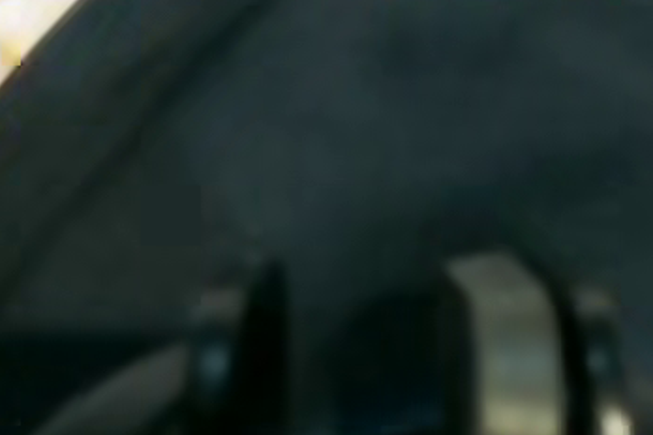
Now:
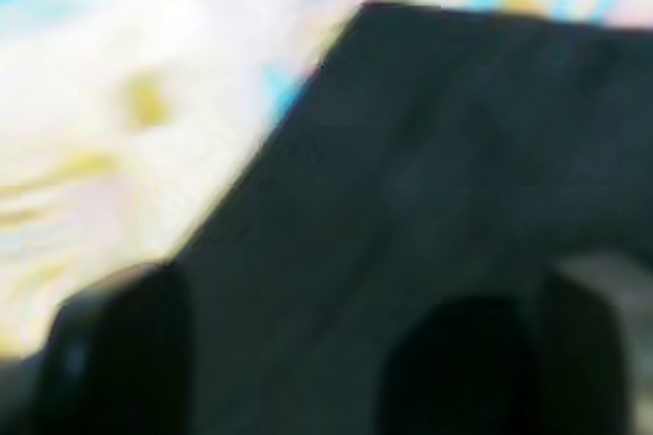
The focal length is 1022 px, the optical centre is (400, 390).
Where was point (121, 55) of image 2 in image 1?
out of view
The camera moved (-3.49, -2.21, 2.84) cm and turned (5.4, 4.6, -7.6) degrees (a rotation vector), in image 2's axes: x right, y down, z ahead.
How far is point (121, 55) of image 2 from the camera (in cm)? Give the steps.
Same point in image 1: out of view, so can't triangulate
Depth ≈ 13.2 cm
